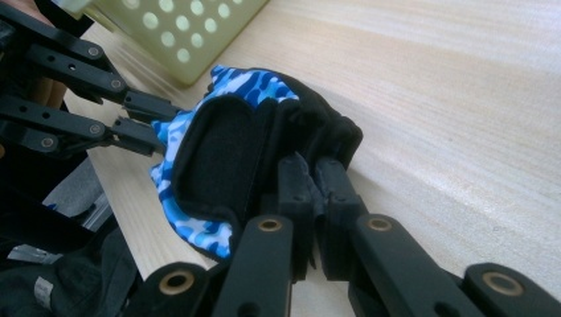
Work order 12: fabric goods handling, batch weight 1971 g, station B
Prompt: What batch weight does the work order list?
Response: 1971 g

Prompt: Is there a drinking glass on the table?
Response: No, there isn't.

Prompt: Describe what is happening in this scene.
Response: Black gripper jaws reach in from the bottom of the view and are at a black fabric item with blue and white camouflage patterning. A second black gripper comes in from the left, near the other side of the item. Part of a pale container with round holes is visible at the top, and dark clothing can be seen past the table edge.

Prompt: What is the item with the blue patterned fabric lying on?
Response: A light wooden table

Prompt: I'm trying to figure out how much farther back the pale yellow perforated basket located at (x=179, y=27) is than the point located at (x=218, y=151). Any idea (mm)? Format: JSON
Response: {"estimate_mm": 84}

